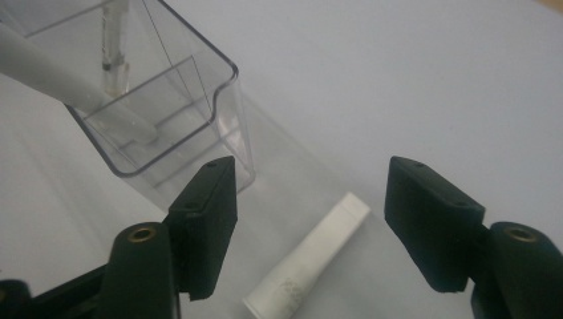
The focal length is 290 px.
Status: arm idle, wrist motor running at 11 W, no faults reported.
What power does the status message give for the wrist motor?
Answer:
11 W
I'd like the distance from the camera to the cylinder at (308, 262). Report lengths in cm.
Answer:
Approximately 15.7 centimetres.
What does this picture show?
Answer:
A gripper's two dark fingers are on either side of a white tube lying on a pale surface, next to a clear plastic container with a few slim items in it.
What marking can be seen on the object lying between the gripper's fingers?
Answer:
It has a small patch of faint grey print near its lower end.
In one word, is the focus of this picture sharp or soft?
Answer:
Soft
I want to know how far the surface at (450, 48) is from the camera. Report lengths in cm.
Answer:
Approximately 26.5 centimetres.
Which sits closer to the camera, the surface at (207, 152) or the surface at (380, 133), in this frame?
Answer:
The surface at (207, 152).
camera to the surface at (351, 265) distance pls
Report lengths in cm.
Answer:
Approximately 17.8 centimetres.
